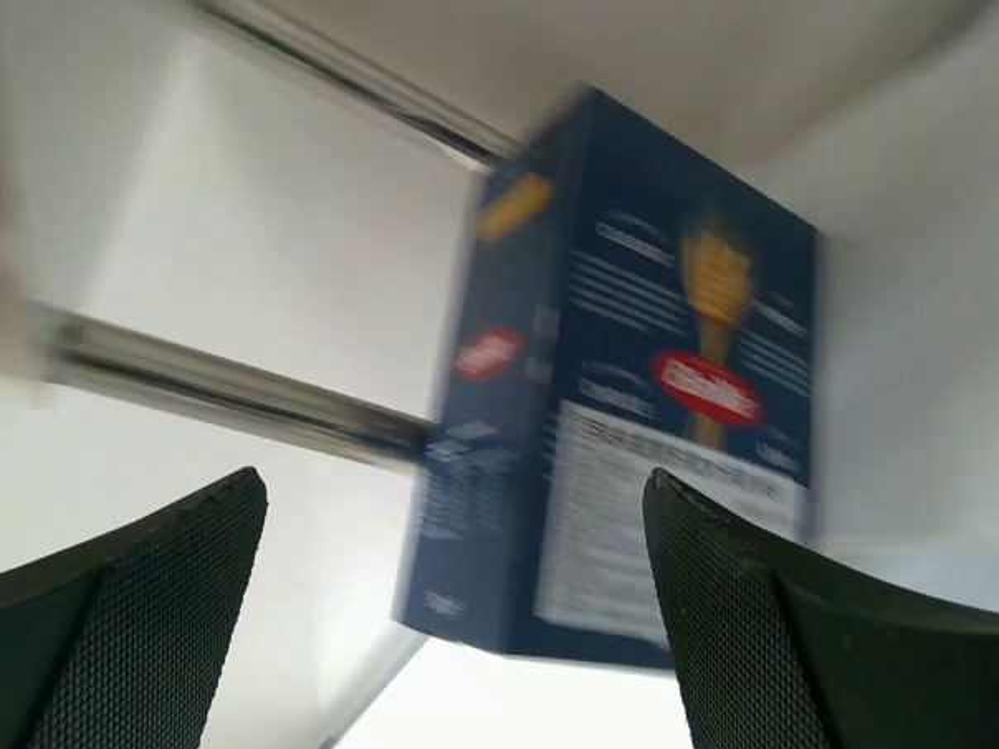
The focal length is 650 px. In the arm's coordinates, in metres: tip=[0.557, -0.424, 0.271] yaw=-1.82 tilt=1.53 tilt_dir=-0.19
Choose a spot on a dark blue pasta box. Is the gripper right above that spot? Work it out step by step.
Dark blue pasta box: pixel (635, 313)
Where the gripper would land: (861, 613)
Error right in the picture ≈ 0.010 m (measured in the arm's xy plane; from this camera angle, the point appears left of the landing spot)
Error up in the picture ≈ 0.079 m
Picture right, in the arm's axes = (cos(yaw), sin(yaw)) = (cos(-1.82), sin(-1.82)) = (-0.247, -0.969)
Picture up, in the arm's axes = (-sin(yaw), cos(yaw)) = (0.969, -0.247)
Move = error right × picture right + error up × picture up = 0.010 × (-0.247, -0.969) + 0.079 × (0.969, -0.247) = (0.074, -0.029) m
Target = tip + move = (0.557, -0.424) + (0.074, -0.029) = (0.631, -0.453) m
Distance to move = √(0.074² + (-0.029)²) = 0.079 m
Lined up (within 0.02 m)? 0.079 ≥ 0.02, so no
